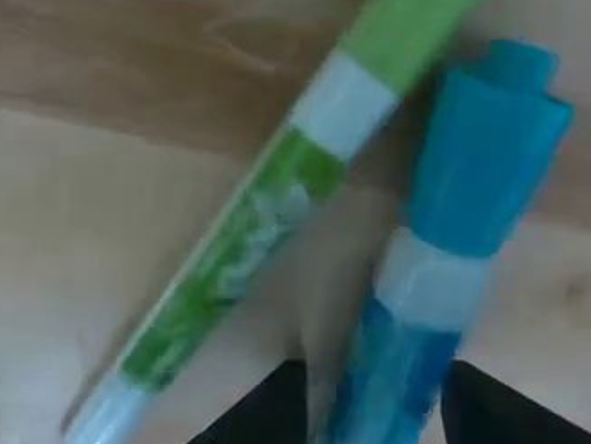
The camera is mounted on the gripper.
The green marker at (379, 60) sits 0.057 metres from the gripper's fingertips.
